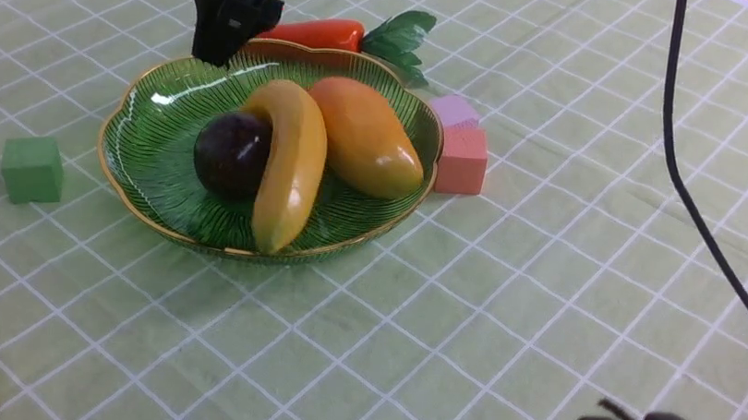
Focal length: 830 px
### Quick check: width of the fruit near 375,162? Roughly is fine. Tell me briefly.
Something like 55 mm.

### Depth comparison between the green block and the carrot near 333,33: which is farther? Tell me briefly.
That would be the carrot.

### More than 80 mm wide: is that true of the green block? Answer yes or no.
No

